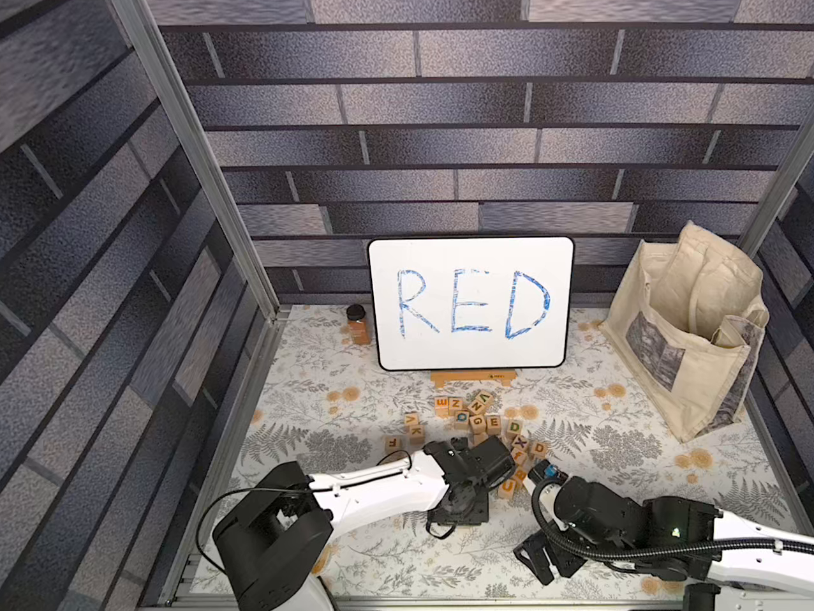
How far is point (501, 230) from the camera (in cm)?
109.6
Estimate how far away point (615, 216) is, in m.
1.074
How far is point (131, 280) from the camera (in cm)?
75.7
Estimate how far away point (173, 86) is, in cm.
82.1
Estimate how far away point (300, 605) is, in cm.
56.8
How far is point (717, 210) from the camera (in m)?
1.059
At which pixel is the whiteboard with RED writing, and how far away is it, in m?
(439, 303), 0.979 m
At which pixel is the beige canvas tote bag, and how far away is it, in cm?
(684, 318), 105.4 cm
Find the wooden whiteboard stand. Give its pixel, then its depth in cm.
(439, 377), 105.8 cm
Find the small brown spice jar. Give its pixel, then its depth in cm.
(358, 325), 110.1 cm
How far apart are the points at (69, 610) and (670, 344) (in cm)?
102.9
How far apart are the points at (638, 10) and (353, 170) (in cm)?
59.5
